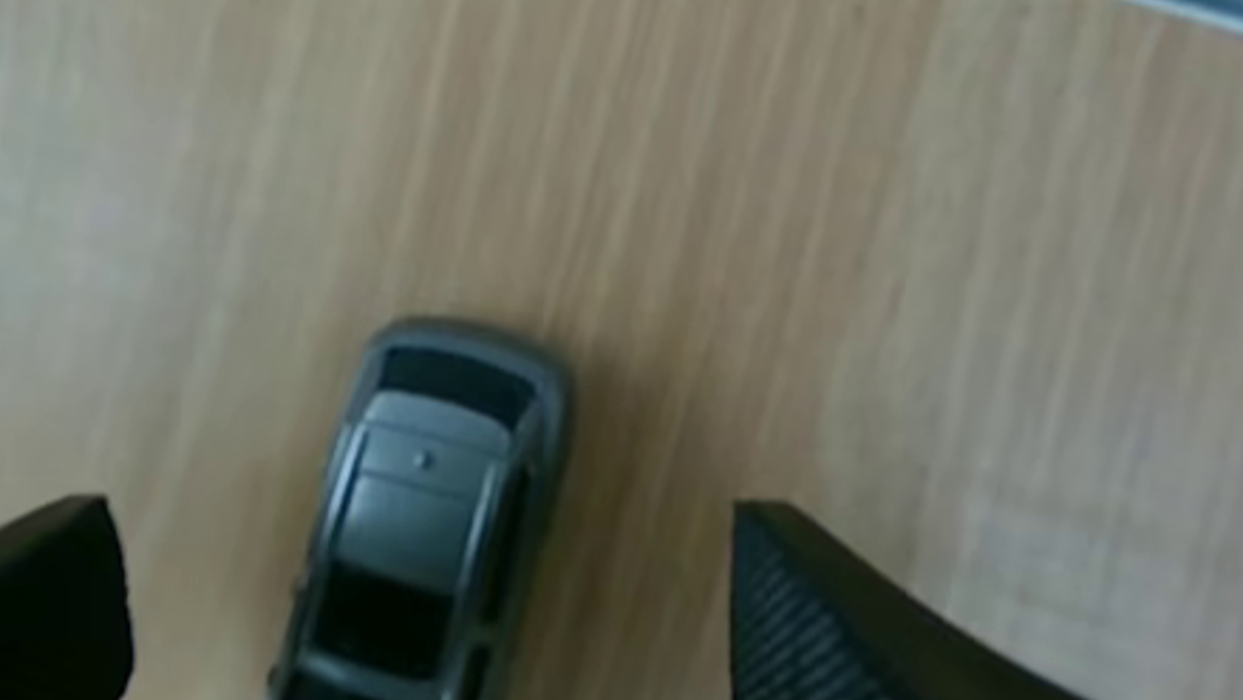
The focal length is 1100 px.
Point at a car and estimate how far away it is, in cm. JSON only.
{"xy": [451, 437], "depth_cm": 11.8}
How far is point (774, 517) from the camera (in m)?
0.110
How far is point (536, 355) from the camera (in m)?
0.127
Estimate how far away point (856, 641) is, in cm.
8.4
